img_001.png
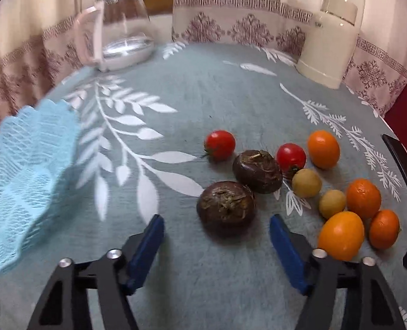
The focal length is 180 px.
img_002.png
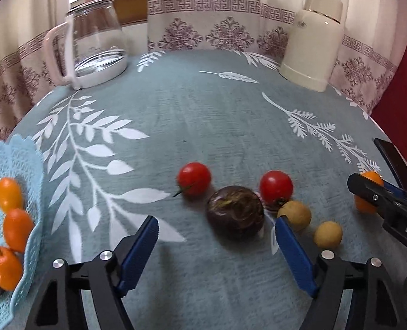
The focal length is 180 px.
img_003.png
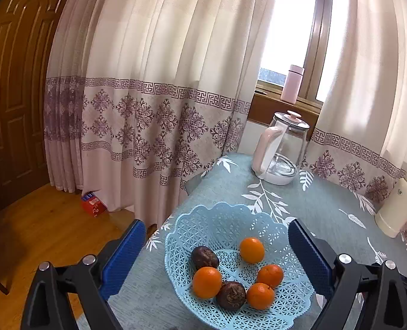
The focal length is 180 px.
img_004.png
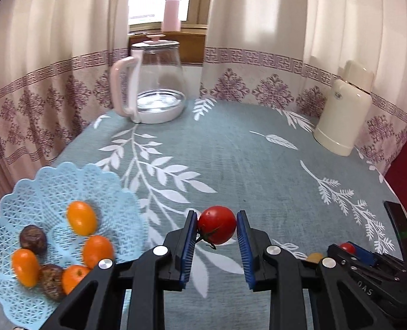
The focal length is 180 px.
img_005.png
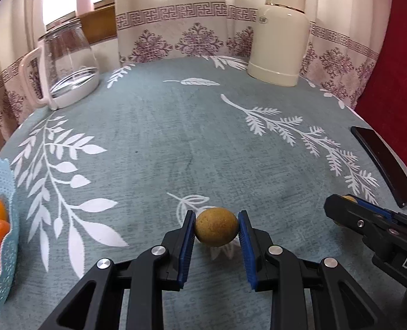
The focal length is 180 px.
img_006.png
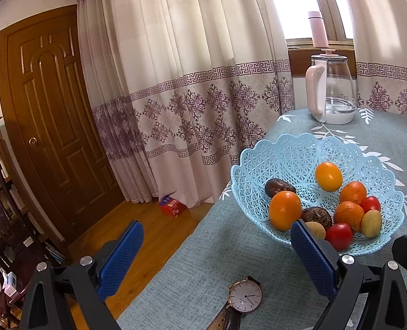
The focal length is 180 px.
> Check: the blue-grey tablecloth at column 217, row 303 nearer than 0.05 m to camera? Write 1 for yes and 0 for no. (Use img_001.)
0
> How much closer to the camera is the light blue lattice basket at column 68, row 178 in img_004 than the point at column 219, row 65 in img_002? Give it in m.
0.152
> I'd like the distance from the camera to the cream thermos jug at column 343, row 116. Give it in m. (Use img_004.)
0.335
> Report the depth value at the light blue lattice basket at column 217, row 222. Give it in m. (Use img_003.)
0.287
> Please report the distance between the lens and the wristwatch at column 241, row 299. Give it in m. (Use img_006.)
0.123
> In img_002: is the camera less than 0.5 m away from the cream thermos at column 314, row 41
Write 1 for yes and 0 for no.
1
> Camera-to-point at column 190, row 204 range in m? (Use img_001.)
0.140
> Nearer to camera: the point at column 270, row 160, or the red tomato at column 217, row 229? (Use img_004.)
red tomato at column 217, row 229
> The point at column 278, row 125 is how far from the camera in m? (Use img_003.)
0.450
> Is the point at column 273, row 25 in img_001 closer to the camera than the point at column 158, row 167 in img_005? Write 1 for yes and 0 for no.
0
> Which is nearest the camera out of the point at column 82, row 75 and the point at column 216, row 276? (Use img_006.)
point at column 216, row 276
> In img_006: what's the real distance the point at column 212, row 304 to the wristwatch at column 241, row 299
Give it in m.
0.029
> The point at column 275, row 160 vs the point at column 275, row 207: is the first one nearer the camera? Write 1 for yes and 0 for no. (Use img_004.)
0
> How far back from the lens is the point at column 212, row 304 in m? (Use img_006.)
0.132
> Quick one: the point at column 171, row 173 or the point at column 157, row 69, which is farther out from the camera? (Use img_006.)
point at column 171, row 173
